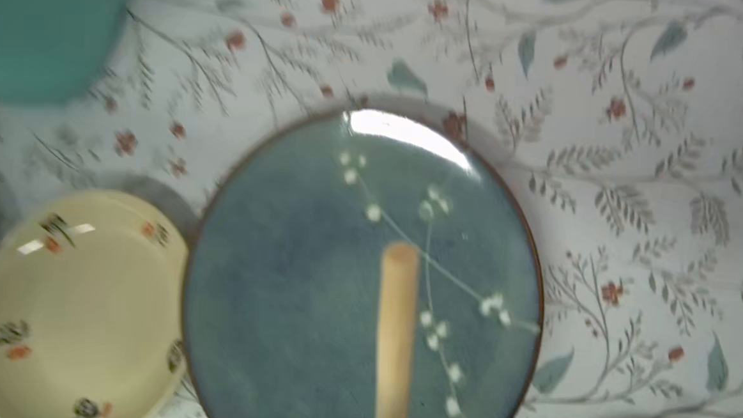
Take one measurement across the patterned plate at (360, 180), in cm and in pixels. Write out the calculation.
Physical size ≈ 21.4 cm
Edge pixels: (185, 328), (540, 275)
Size in the image = √((540 - 185)² + (328 - 275)²) = 359 px
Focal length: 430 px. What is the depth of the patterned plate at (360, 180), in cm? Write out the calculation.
Depth = focal length × physical size / size in the image = 430 × 21.4 / 359 = 25.6 cm
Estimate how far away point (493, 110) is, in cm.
29.9
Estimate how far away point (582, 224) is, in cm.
28.0
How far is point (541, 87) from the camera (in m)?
0.299
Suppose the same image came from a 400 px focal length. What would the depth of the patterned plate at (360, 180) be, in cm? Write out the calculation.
Depth = focal length × physical size / size in the image = 400 × 21.4 / 359 = 23.8 cm
